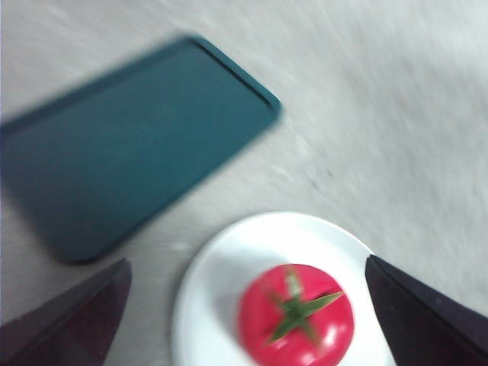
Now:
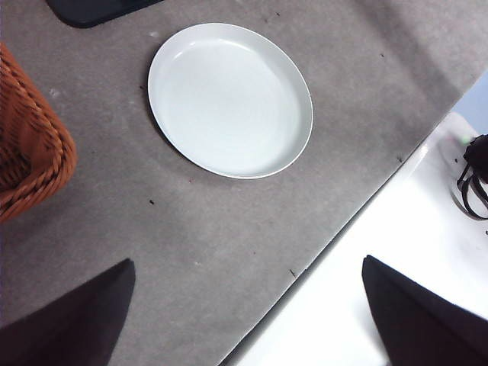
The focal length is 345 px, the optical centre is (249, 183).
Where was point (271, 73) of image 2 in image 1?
[337, 262]
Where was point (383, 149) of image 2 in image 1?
out of view
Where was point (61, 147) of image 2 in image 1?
out of view
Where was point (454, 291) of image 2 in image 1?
out of view
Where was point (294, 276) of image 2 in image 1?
out of view
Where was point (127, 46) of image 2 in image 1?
[143, 273]
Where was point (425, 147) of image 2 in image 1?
out of view
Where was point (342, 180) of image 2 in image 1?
out of view
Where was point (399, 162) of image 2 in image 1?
out of view
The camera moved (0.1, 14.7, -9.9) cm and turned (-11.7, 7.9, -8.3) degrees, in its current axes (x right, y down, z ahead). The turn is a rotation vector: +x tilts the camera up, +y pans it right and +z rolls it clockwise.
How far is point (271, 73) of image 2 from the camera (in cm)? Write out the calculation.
In image 1: (337, 262)
Lens distortion: small
Without the rotation = (337, 262) rotated by (11.7, -7.9, 8.3) degrees = (279, 197)
Shift in y = 197 − 73 = 124 px
Pixels from centre = 197 − 183 = 14 px
Depth = (focal length × move down − pixels from centre × move ahead) / shift = (345 × 14.7 − 14 × (-9.9)) / 124 = (5071.5 − (-138.6)) / 124 = 5210.1 / 124 = 42.0 cm
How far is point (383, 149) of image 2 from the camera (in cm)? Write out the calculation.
In image 1: out of view, so can't triangulate
Depth ≈ 45.5 cm
